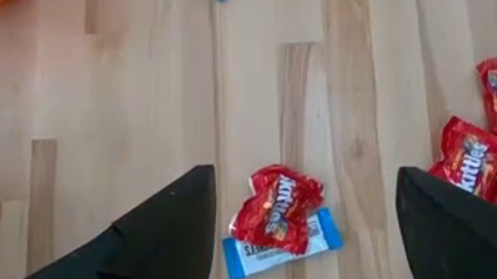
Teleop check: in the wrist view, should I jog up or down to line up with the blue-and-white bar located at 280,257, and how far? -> 19.4 cm down
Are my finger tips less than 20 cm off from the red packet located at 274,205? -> no
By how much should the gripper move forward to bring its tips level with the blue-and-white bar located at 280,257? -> approximately 22.5 cm
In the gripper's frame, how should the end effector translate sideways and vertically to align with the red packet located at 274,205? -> 0.3 cm left, then 15.1 cm down
